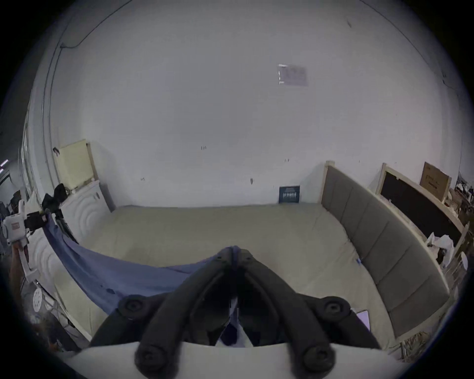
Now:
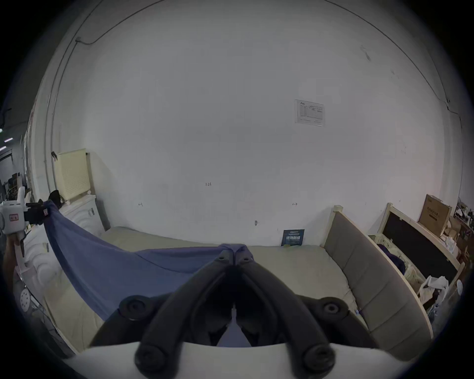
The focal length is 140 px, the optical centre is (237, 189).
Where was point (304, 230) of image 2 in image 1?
[299, 186]
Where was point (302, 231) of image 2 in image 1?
[298, 187]
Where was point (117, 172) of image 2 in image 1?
[118, 152]
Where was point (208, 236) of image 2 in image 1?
[208, 199]
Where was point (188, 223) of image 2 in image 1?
[188, 188]
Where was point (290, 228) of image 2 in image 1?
[286, 185]
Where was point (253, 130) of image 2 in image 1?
[240, 94]
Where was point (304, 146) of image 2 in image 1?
[289, 105]
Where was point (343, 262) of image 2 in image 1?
[339, 212]
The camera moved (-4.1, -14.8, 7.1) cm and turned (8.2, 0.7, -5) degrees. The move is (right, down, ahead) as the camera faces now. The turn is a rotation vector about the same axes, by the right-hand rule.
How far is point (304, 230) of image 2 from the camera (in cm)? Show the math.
Match in image 1: (299, 186)
Lens distortion: too large to triangulate
Depth ≈ 100.5 cm
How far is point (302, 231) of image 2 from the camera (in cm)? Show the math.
Match in image 1: (298, 187)
Lens distortion: too large to triangulate
Depth ≈ 100.8 cm
